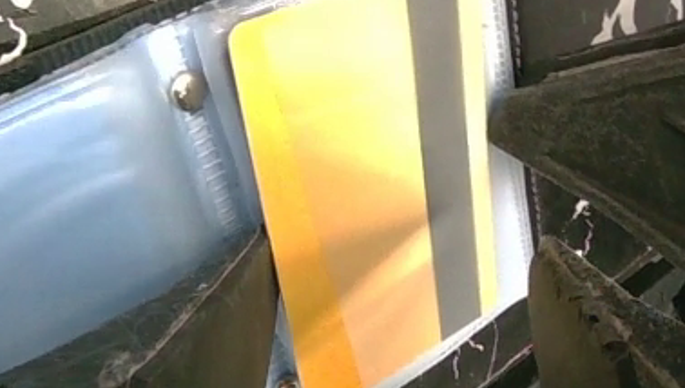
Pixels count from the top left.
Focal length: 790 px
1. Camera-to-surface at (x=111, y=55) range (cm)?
About 12.7 cm from the camera.
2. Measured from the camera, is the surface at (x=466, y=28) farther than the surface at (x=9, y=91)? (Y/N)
Y
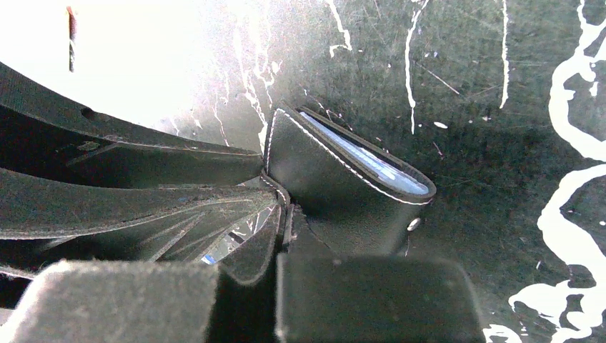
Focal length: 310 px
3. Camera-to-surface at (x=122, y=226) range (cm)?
About 10.3 cm from the camera.
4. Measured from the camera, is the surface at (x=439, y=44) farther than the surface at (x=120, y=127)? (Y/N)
N
